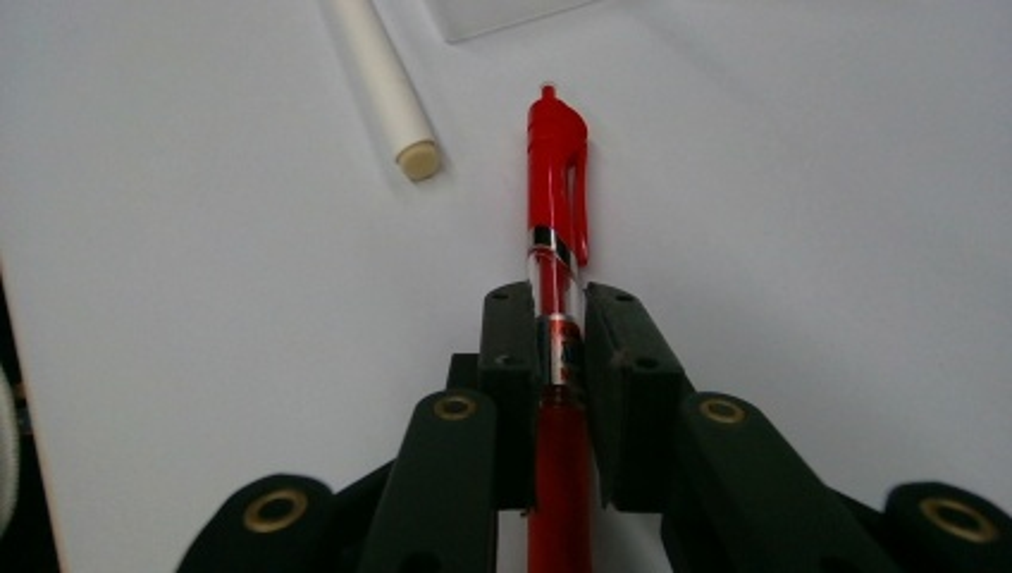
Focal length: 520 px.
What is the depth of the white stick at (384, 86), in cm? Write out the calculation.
Real size: about 1.3 cm
Edges: (367, 93), (407, 77)
Apparent size = sqrt((407 - 367)^2 + (93 - 77)^2) = 43 px
Depth = focal length * real size / apparent size = 520 * 1.3 / 43 = 15.7 cm
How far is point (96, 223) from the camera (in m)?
0.146
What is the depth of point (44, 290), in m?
0.136
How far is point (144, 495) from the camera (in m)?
0.108
